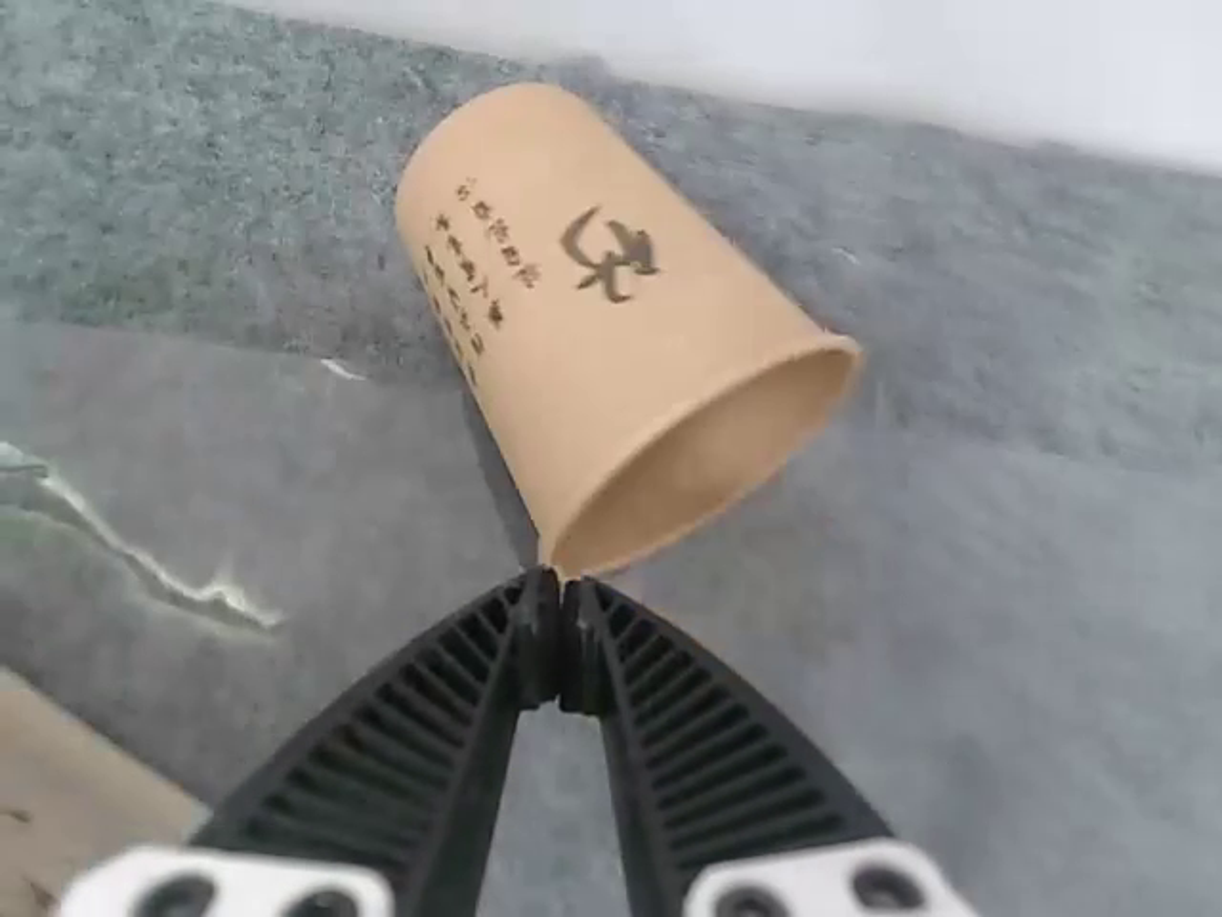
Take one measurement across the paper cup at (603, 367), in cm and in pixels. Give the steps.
Actual size ≈ 10.3 cm
Edges: (400, 186), (745, 494)
Size in pixels = √((745 - 400)² + (494 - 186)²) = 462 px
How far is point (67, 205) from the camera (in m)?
0.216
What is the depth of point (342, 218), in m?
0.223
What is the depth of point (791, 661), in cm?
20.3
